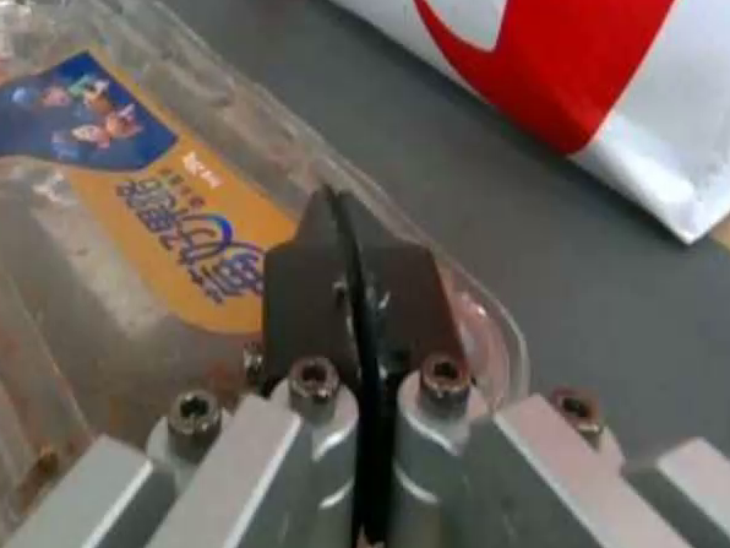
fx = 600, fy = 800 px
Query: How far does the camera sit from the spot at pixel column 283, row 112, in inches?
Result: 9.6 inches
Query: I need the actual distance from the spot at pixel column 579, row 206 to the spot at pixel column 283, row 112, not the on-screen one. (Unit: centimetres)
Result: 11.9 centimetres
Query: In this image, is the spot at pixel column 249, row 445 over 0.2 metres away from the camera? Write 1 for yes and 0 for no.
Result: 0
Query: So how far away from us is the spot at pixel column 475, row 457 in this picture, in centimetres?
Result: 9.0 centimetres
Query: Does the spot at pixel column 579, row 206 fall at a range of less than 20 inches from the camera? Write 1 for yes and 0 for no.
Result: 1
